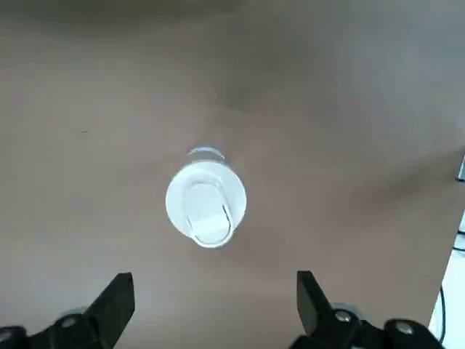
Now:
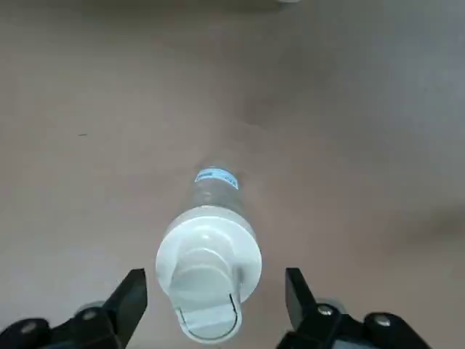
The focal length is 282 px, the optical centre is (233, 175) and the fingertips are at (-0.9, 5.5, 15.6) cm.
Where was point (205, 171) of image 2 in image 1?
[195, 151]
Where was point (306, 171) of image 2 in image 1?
[284, 145]
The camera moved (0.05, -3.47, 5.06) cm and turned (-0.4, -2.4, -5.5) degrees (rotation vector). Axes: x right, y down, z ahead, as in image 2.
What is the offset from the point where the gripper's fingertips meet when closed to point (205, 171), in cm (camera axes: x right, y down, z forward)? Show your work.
In image 1: (195, 151)
Lens distortion: small
Without the rotation = (195, 151) rotated by (0.4, 2.4, 5.5) degrees = (209, 146)
Disparity in y = 146 - 171 = -25 px
Pixels from centre = 146 - 175 = -29 px
Depth = (focal length × move down - pixels from centre × move ahead) / disparity = (282 × (-3.47) - (-29) × 5.06) / (-25) = (-978.54 - (-146.74)) / (-25) = -831.8 / (-25) = 33.3 cm
Right of the camera = (x - centre x) × depth / focal length = (205 - 233) × 33.3 / 282 = -3.3 cm
Down from the camera = (y - centre y) × depth / focal length = (171 - 175) × 33.3 / 282 = -0.5 cm
Offset = (right, down, depth) - fingertips = (-3.3, -0.5, 33.3) - (-0.9, 5.5, 15.6) = (-2.4, -6.0, 17.7) cm
If I closed now, would that point be between the fingertips? no
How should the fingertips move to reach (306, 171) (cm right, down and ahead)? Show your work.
In image 1: (284, 145)
Lens distortion: small
Without the rotation = (284, 145) rotated by (0.4, 2.4, 5.5) degrees = (299, 148)
Disparity in y = 148 - 171 = -23 px
Pixels from centre = 148 - 175 = -27 px
Depth = (focal length × move down - pixels from centre × move ahead) / disparity = (282 × (-3.47) - (-27) × 5.06) / (-23) = (-978.54 - (-136.62)) / (-23) = -841.92 / (-23) = 36.6 cm
Right of the camera = (x - centre x) × depth / focal length = (306 - 233) × 36.6 / 282 = 9.5 cm
Down from the camera = (y - centre y) × depth / focal length = (171 - 175) × 36.6 / 282 = -0.5 cm
Offset = (right, down, depth) - fingertips = (9.5, -0.5, 36.6) - (-0.9, 5.5, 15.6) = (10.4, -6.0, 21.0) cm
If I closed now, would that point be between the fingertips? no
